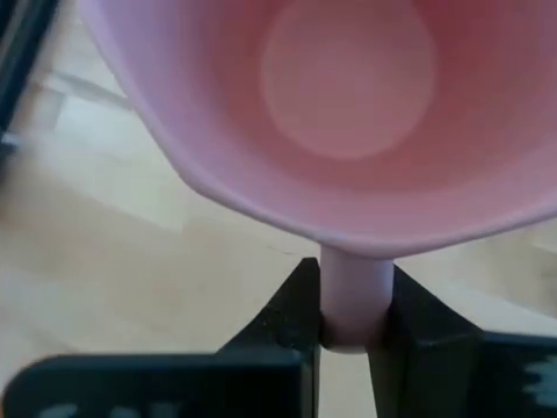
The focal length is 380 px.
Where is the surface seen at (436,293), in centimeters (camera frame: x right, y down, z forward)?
(12.6, 6.7, 29.3)

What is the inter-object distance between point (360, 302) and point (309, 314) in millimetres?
15

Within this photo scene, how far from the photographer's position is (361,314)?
0.08 m

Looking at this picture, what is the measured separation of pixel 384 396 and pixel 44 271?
0.41 metres

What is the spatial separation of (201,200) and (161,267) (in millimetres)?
73

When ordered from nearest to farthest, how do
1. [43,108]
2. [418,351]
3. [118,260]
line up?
[418,351] → [118,260] → [43,108]

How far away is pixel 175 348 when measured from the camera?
345mm

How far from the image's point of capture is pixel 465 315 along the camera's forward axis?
0.28m

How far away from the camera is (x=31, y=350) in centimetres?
38.6

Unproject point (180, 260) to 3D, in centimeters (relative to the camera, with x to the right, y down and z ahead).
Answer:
(-9.1, 4.8, 35.7)

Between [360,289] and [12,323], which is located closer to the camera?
[360,289]

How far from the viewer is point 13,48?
1.414 ft

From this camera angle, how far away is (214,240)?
1.151ft

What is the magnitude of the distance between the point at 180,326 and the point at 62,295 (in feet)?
0.44

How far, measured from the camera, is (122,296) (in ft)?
1.21

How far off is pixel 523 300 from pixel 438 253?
0.07 m

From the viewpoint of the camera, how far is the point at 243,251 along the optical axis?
0.34m

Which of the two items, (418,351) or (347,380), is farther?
(347,380)

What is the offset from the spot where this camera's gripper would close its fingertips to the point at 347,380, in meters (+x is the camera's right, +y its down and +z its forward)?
(0.039, 0.120, 0.193)

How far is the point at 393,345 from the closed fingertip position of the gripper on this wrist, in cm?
3.7

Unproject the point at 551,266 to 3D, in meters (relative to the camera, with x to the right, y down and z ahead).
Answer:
(0.208, 0.044, 0.273)

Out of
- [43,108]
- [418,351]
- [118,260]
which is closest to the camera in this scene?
[418,351]

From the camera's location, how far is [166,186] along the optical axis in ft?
1.22

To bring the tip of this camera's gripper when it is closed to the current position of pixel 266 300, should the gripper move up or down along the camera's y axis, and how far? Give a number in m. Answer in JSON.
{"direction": "down", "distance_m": 0.060}

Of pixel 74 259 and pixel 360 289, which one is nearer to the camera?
pixel 360 289

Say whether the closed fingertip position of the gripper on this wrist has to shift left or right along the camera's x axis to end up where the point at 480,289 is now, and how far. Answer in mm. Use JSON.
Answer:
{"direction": "right", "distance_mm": 141}

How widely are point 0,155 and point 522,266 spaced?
0.52 metres
